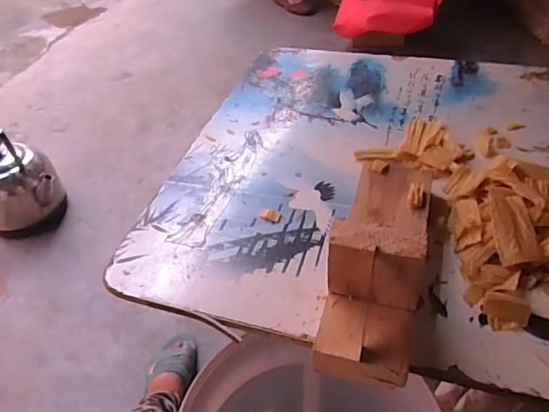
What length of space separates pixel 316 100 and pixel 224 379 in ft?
1.46

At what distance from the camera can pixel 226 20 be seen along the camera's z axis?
7.329 ft

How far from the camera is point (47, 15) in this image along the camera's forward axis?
2483mm

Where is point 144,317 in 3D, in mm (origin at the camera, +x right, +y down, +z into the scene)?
(-289, 250, 1095)

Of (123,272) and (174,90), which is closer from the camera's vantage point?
(123,272)

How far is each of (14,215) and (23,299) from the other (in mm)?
247

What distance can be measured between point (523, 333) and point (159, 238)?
0.41 m

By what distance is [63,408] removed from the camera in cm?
98.3

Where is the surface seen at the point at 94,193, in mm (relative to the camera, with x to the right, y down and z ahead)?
(-530, -35, 1439)

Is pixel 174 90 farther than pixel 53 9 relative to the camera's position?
No

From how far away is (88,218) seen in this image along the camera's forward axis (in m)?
1.36

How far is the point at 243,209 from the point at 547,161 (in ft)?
1.30

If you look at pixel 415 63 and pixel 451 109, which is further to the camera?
pixel 415 63

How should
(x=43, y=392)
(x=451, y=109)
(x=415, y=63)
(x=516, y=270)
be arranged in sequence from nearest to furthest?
1. (x=516, y=270)
2. (x=451, y=109)
3. (x=415, y=63)
4. (x=43, y=392)

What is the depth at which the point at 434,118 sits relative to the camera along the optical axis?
72.0 centimetres

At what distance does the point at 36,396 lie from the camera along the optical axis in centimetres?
100.5

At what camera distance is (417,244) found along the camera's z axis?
41.5 cm

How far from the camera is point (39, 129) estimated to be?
1678mm

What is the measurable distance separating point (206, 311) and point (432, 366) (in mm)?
228

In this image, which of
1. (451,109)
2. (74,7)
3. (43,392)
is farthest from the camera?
(74,7)

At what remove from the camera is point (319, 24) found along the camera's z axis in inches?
85.47

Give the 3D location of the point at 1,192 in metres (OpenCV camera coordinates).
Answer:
(-0.705, -0.035, 1.266)

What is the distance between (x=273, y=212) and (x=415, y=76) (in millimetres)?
379
